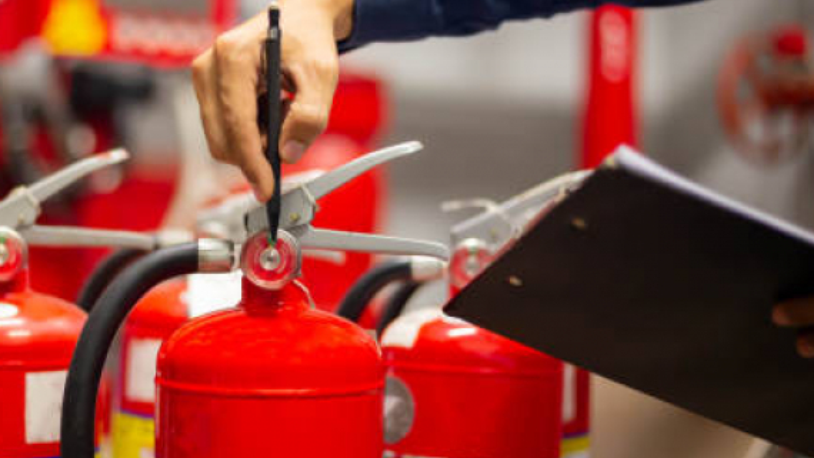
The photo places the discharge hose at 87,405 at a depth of 1.33m.
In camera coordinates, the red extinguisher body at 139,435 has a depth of 1.62m.
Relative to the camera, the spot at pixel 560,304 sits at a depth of 1.35m.
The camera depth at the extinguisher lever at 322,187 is 1.40m.
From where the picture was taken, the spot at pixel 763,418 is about 1.43m away.
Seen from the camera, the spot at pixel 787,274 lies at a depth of 1.26m.
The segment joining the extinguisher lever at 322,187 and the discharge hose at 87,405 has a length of 0.25m.
